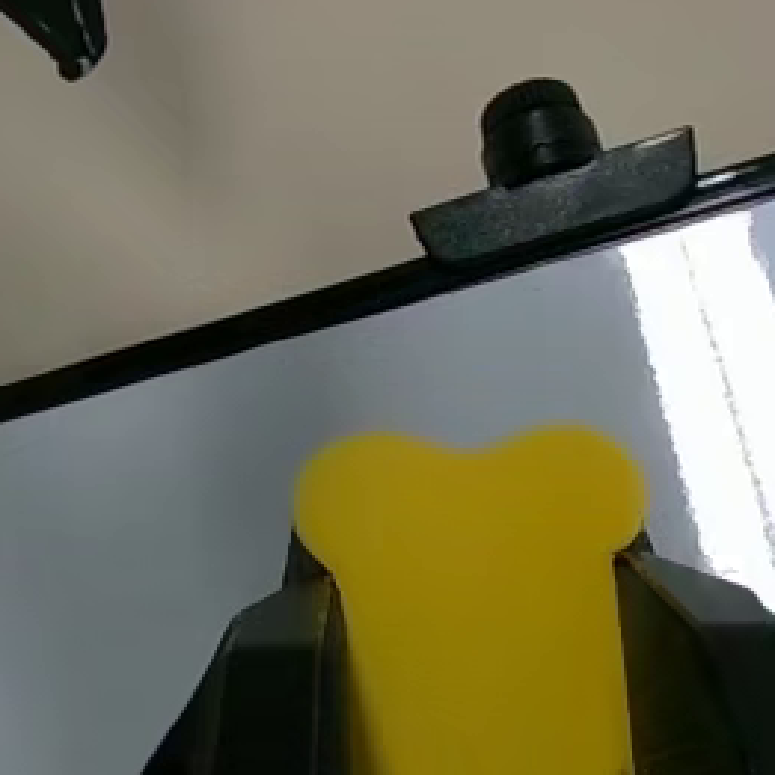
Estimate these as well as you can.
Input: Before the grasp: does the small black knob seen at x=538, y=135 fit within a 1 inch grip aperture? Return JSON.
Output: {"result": true}
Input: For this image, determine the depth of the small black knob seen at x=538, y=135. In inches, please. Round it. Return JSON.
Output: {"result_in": 5}
